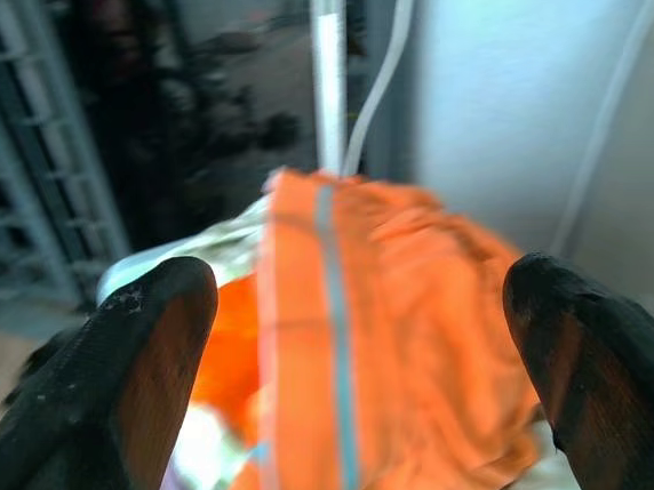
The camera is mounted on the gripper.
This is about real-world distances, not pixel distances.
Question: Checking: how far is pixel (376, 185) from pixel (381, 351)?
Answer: about 15.7 centimetres

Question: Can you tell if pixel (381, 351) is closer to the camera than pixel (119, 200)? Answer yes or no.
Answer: yes

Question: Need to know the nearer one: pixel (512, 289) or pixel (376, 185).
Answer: pixel (512, 289)

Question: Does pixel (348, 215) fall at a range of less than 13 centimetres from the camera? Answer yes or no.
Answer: no

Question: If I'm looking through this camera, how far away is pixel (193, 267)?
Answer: about 9.4 centimetres

